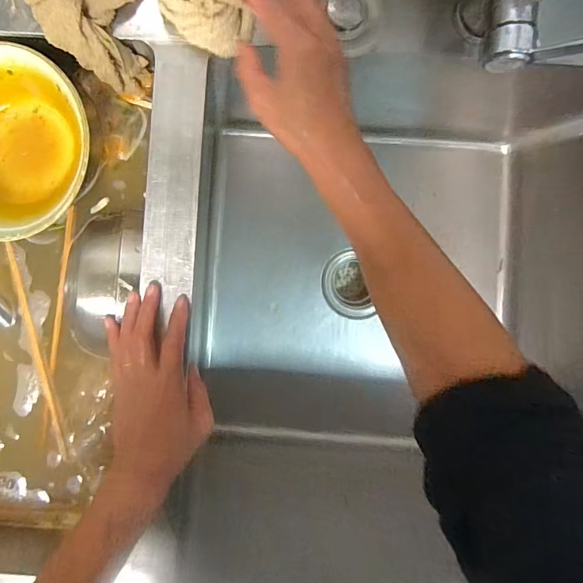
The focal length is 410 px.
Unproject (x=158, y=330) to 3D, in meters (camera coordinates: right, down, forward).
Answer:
(-0.124, 0.034, 0.379)

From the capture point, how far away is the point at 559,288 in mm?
680

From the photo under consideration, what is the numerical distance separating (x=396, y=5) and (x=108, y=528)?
2.264 ft

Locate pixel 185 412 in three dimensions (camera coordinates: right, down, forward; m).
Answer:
(-0.093, 0.100, 0.368)

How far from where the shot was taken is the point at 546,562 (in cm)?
26.0

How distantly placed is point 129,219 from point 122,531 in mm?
277

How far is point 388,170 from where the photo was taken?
2.441ft

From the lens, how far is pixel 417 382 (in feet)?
1.051

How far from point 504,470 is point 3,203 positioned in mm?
503

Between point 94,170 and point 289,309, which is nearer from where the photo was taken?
point 94,170

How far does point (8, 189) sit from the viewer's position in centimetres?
41.6

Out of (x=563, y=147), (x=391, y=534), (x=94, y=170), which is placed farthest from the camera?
(x=563, y=147)

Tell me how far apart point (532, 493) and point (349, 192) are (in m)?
0.197

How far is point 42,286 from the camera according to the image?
424 millimetres

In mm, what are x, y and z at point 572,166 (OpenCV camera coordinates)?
(385, -182, 633)

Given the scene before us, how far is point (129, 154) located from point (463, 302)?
13.75 inches

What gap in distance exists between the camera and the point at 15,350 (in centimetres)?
43.0

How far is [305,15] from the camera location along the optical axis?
0.871ft

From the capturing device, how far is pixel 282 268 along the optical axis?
27.97 inches

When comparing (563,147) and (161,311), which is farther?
(563,147)

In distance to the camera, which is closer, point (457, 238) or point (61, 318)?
point (61, 318)

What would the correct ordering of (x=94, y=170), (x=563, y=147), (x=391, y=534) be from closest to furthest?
(x=94, y=170) → (x=391, y=534) → (x=563, y=147)

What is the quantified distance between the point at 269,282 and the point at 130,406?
38.1cm
